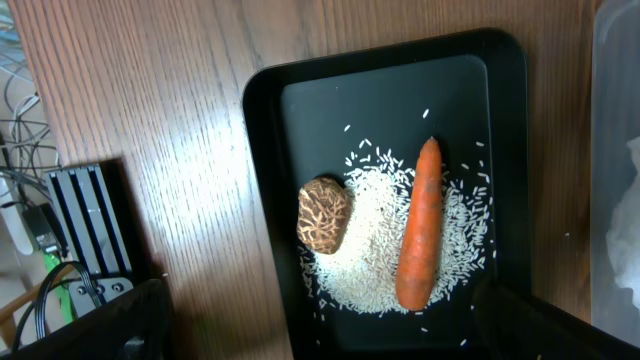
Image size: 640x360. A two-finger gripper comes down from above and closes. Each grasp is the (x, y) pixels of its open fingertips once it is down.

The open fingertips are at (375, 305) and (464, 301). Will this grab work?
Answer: No

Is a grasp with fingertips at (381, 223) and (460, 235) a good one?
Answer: Yes

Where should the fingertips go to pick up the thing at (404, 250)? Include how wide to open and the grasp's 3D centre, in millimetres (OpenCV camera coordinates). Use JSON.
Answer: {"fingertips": [[391, 219], [452, 225]], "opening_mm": 49, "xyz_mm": [80, 34, 263]}

